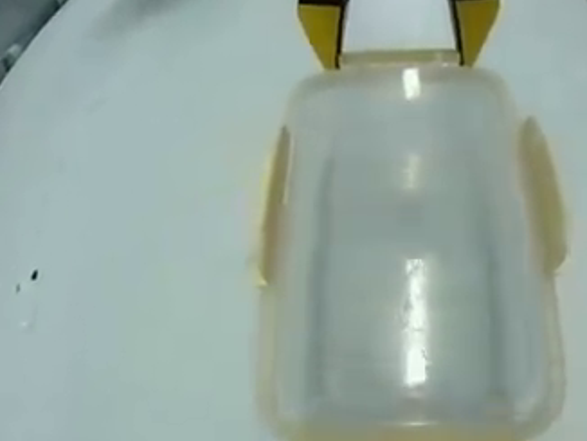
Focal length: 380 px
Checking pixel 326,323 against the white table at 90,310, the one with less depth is pixel 326,323.
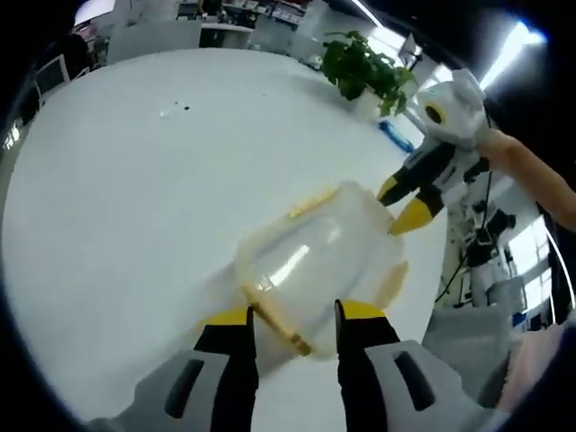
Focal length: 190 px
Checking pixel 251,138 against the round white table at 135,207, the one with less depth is the round white table at 135,207.
